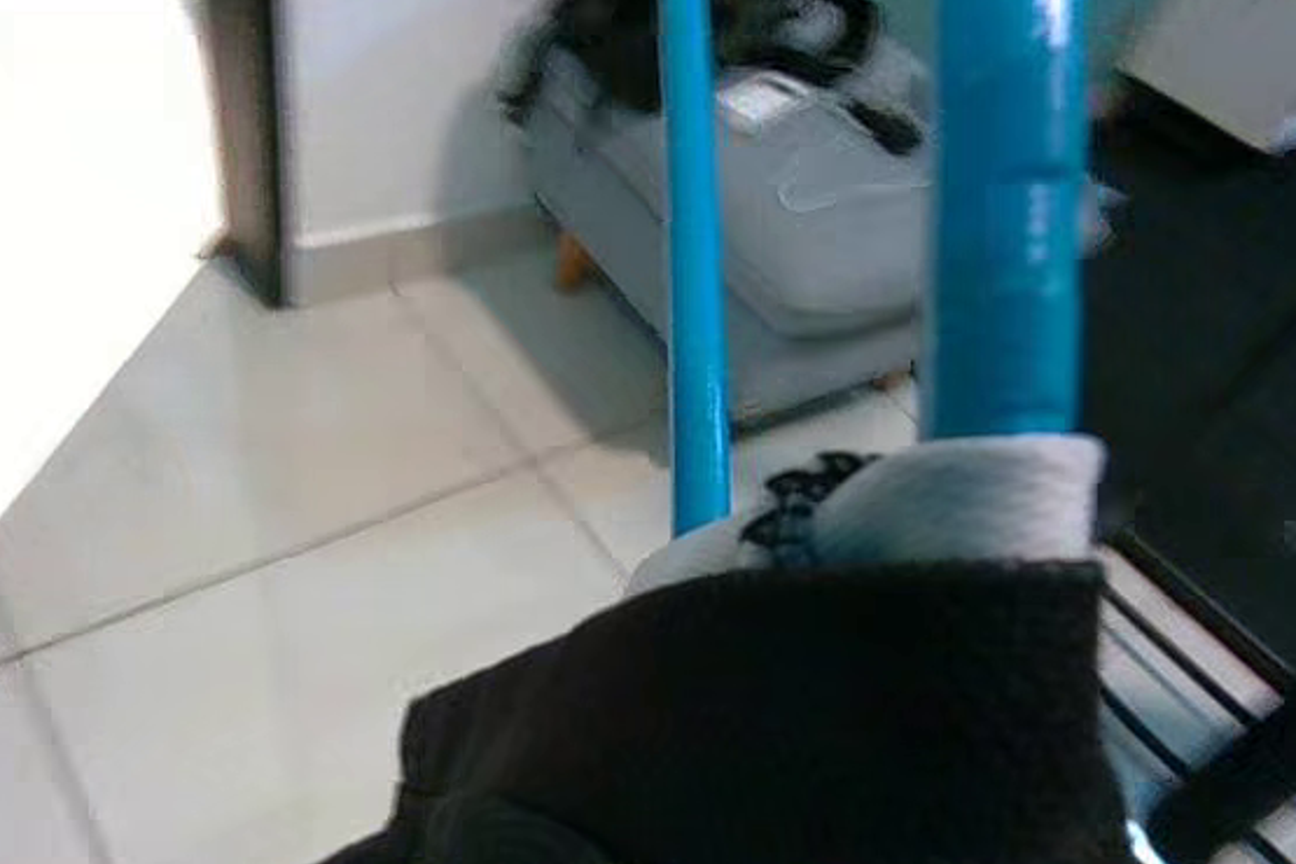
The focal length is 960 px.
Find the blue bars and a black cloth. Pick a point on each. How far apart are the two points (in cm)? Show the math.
Blue bars: at (1012, 194), depth: about 7.5 cm
Black cloth: at (799, 823), depth: about 7.0 cm
Gap in the image plane: about 5.1 cm
Depth gap = 7.5 - 7.0 = 0.5 cm
Total distance = sqrt(gap in the image plane^2 + depth gap^2) = sqrt(5.1^2 + 0.5^2) = 5.1 cm
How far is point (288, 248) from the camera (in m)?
1.211
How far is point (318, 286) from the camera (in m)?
1.278
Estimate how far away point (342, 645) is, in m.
0.982
